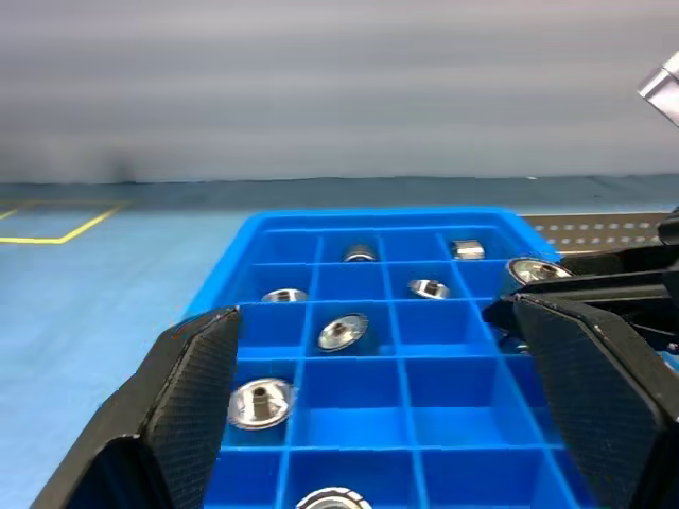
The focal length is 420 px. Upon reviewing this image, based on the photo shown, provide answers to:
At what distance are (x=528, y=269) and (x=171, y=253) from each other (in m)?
0.34

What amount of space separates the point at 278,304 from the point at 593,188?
0.54 m

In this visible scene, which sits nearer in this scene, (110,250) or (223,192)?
(110,250)

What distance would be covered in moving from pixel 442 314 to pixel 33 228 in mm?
513

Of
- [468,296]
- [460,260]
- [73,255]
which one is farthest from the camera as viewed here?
[73,255]

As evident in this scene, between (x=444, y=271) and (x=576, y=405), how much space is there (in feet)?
0.77

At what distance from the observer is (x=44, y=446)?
215 millimetres

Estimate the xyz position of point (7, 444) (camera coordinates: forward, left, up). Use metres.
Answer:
(0.217, 0.176, -0.099)

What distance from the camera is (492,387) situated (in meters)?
0.22

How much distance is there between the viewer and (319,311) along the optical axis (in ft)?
0.86

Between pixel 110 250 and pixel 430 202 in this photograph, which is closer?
pixel 110 250

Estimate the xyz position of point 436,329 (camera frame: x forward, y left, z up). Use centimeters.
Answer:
(26.8, -6.1, -4.6)

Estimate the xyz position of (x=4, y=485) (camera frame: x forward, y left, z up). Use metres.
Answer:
(0.197, 0.160, -0.109)

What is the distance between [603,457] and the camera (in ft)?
0.23

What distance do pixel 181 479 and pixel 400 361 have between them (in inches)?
6.09

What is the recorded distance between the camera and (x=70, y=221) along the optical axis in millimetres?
528

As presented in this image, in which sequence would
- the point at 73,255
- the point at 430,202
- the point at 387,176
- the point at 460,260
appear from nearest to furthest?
the point at 460,260
the point at 73,255
the point at 430,202
the point at 387,176

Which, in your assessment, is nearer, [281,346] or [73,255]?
[281,346]

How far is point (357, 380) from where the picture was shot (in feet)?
0.71

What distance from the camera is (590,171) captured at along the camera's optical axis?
636mm

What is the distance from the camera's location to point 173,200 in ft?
1.93

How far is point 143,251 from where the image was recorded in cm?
43.5

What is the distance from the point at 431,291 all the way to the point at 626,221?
0.842ft
